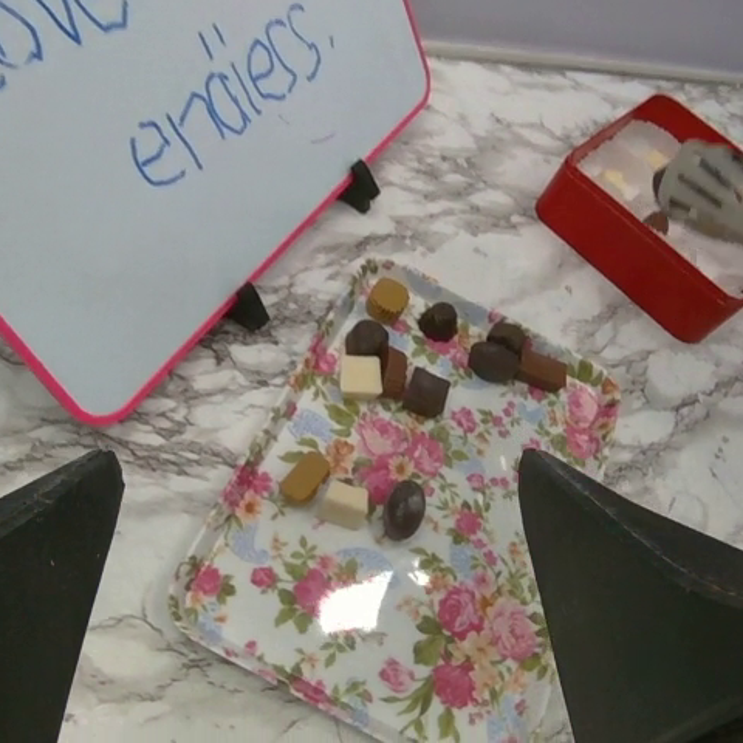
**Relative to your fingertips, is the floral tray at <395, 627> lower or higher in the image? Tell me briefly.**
In the image, the floral tray at <395, 627> appears lower than the fingertips.

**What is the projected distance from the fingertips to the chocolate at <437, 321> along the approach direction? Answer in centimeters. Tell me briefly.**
Around 26 cm to go.

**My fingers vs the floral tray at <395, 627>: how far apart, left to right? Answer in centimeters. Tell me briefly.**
3 cm right, more or less.

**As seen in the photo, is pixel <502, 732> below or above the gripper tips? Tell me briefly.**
In the photo, pixel <502, 732> is below the gripper tips.

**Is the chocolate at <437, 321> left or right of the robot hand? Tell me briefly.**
Going by the photo, right.

